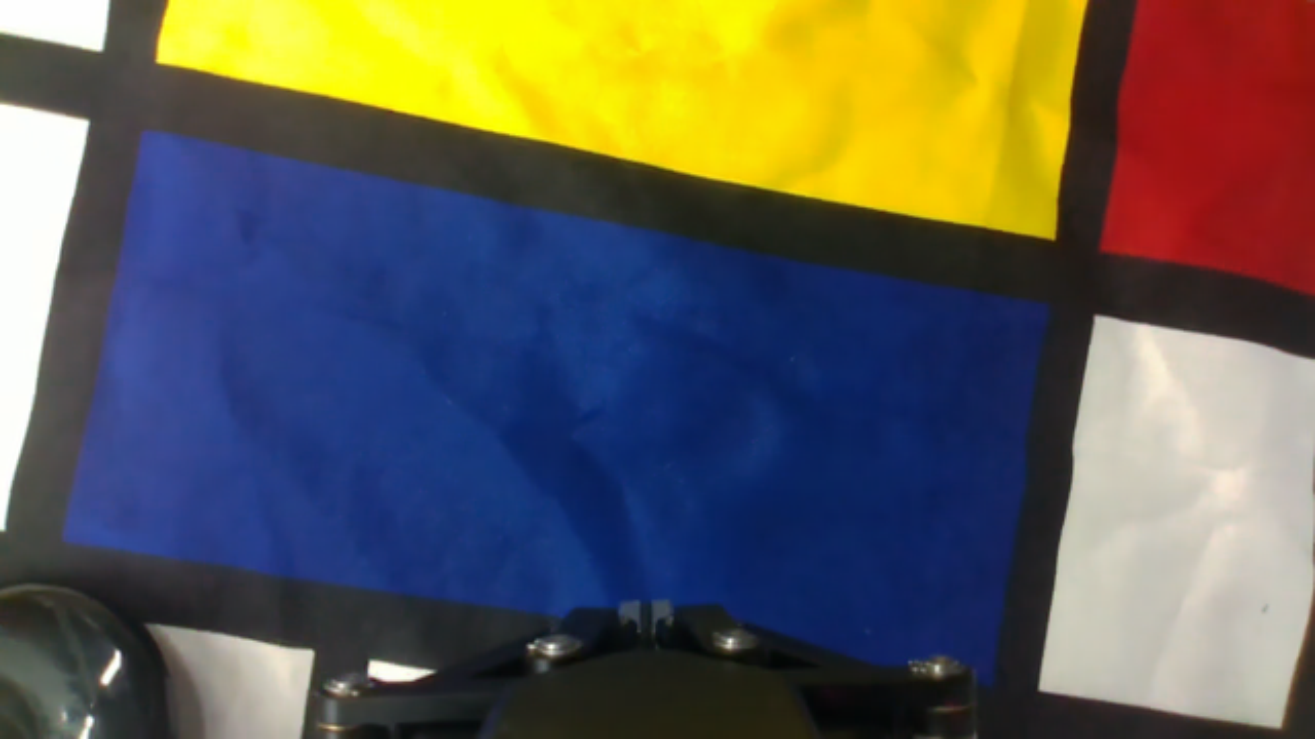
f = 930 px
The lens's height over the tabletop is 37 centimetres.
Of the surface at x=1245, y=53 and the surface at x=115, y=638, the surface at x=1245, y=53 is lower.
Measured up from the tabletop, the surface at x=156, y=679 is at 2 centimetres.
